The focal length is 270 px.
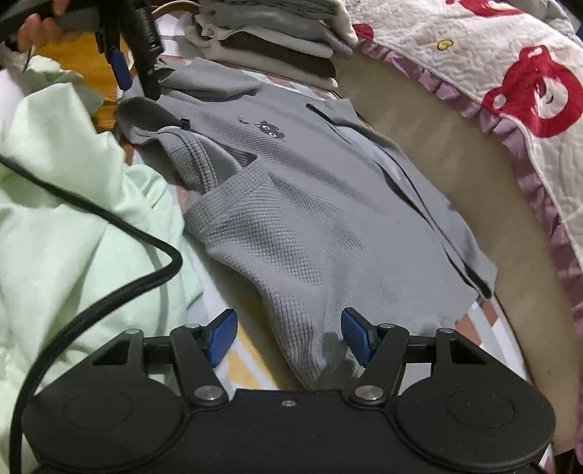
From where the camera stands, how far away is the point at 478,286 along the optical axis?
315mm

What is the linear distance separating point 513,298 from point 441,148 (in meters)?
0.329

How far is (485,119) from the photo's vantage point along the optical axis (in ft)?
1.170

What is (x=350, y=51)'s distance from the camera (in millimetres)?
553

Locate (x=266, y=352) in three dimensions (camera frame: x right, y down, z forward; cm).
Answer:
(-1.2, 6.0, 16.0)

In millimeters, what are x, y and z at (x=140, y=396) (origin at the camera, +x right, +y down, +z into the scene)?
(-34, 33, 50)

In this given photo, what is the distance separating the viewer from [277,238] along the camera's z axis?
15.9 cm

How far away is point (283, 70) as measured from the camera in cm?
56.3

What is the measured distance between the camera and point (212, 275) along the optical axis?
0.168m

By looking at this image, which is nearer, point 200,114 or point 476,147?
point 200,114

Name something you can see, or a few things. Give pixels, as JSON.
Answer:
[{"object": "red-printed quilt", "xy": [510, 73]}, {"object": "grey shirt", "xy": [310, 219]}, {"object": "pale green cloth", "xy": [55, 226]}, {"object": "black cable", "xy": [109, 215]}]

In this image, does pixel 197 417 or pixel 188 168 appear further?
pixel 188 168

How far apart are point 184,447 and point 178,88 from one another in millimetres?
382

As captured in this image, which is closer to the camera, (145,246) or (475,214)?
(145,246)

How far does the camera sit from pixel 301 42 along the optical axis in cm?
50.5

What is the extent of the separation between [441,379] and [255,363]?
117 mm

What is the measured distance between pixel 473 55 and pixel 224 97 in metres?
0.512

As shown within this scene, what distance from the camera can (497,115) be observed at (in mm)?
330
